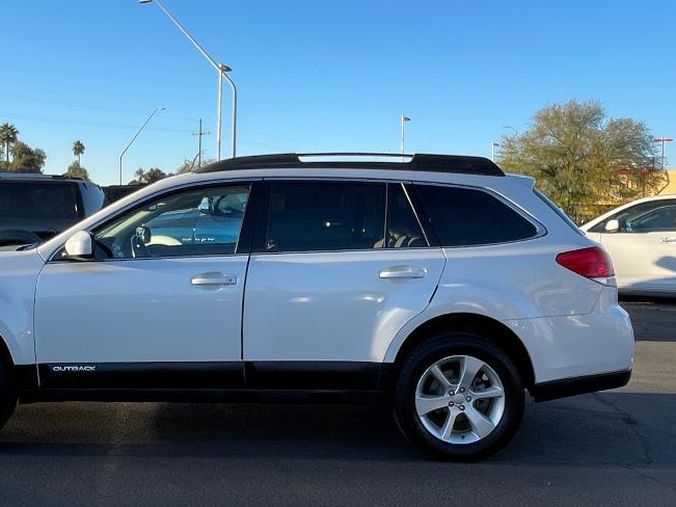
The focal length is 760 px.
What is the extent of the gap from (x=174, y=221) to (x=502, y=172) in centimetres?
219

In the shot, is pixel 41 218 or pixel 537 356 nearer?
pixel 537 356

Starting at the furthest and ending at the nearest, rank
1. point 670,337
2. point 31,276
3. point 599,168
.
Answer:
point 599,168
point 670,337
point 31,276

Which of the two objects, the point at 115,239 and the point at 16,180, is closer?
the point at 115,239

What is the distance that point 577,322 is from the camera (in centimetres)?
492

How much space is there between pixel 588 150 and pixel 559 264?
3843cm

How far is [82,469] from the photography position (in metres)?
4.52

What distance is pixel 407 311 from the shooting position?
15.5 feet

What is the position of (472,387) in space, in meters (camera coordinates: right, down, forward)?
(0.82, 0.82, 4.87)

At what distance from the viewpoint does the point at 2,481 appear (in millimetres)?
4275

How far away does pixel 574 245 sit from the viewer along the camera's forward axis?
16.4 feet

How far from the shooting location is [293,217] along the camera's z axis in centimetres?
486

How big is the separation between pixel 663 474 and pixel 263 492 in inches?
95.6

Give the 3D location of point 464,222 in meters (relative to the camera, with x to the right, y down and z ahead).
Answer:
(0.80, -0.20, 4.97)

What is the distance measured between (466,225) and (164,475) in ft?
7.88

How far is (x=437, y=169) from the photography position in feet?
16.8

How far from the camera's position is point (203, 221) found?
4.90 metres

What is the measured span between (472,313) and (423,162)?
1078 millimetres

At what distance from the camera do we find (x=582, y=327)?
493 centimetres

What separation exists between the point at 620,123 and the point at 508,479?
40.4 m

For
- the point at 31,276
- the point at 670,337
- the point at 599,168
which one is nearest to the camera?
the point at 31,276

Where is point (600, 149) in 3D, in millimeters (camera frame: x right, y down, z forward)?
(13489, -5433, 40769)

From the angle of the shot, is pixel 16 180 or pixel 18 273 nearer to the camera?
pixel 18 273
